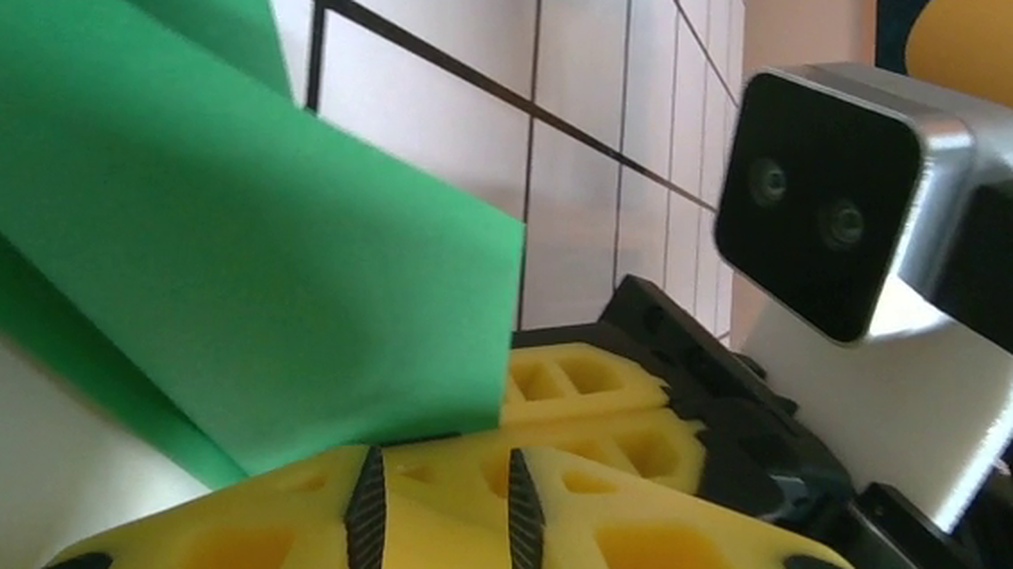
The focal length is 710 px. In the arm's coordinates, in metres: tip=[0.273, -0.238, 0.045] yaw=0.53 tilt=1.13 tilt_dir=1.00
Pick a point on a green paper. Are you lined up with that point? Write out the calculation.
Green paper: at (315, 296)
Where the gripper would land if lowered straight down: (277, 442)
Gap right in the image ≈ -0.006 m (as if seen from straight overhead; perspective puts the point's pixel right of the landing spot)
Gap up in the image ≈ 0.024 m
Image right, in the arm's axes = (cos(yaw), sin(yaw)) = (cos(0.53), sin(0.53)) = (0.863, 0.506)
Image up, in the arm's axes = (-sin(yaw), cos(yaw)) = (-0.506, 0.863)
Move = gap right * image right + gap up * image up = -0.006 * (0.863, 0.506) + 0.024 * (-0.506, 0.863) = (-0.017, 0.018) m
Goal = tip + move = (0.273, -0.238) + (-0.017, 0.018) = (0.256, -0.220) m
Length of the move = sqrt((-0.017)^2 + 0.018^2) = 0.025 m
Lined up (within 0.02 m)? 0.025 >= 0.02, so no
